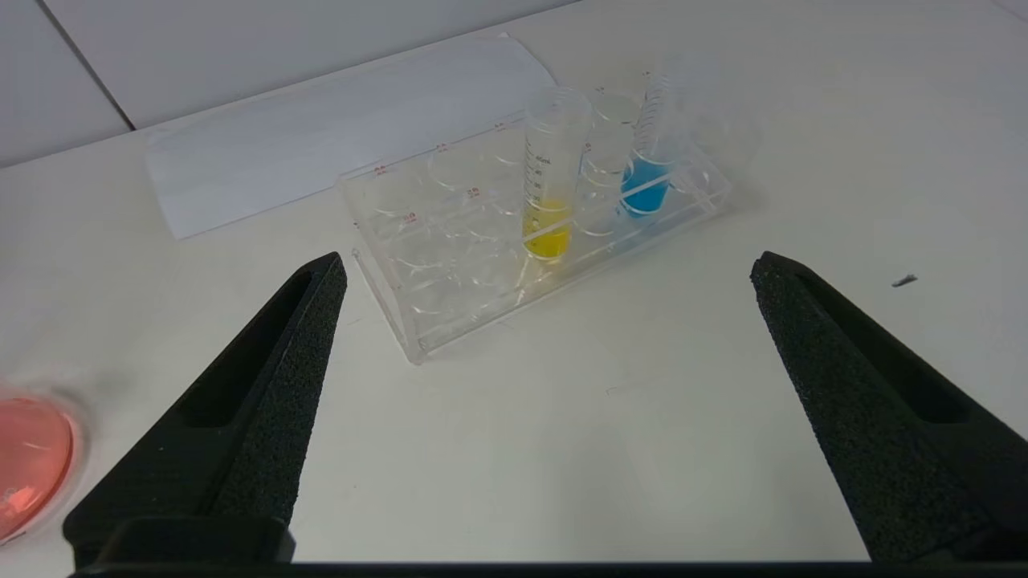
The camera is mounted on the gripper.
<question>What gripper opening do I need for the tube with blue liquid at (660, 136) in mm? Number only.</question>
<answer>30</answer>
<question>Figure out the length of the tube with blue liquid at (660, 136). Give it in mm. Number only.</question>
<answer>98</answer>
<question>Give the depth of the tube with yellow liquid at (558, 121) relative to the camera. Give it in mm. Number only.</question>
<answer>229</answer>
